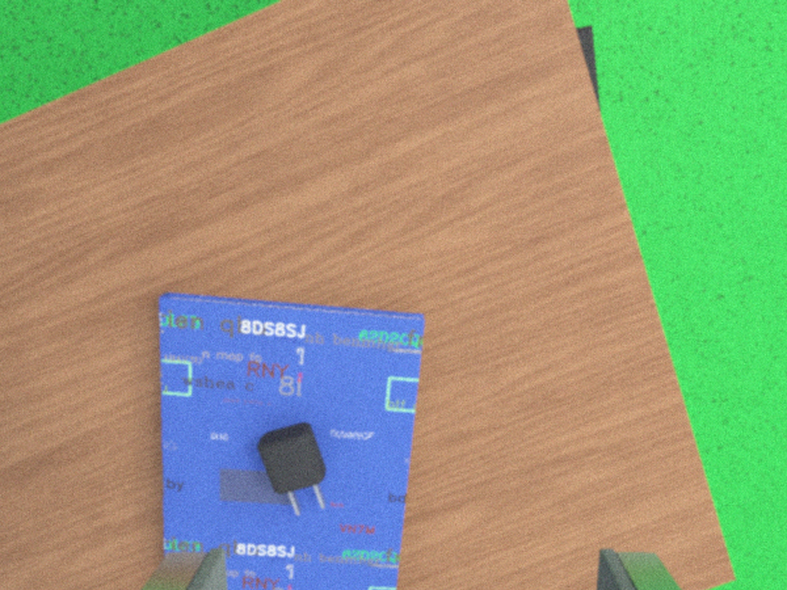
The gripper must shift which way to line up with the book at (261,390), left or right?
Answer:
left
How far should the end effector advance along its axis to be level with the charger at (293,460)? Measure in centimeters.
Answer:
approximately 19.8 cm
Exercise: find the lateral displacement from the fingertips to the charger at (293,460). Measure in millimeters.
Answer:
56 mm left
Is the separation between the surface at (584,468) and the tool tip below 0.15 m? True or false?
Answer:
false
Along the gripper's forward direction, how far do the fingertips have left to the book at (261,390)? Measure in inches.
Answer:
approximately 8.4 in
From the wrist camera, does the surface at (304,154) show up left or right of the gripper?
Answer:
left
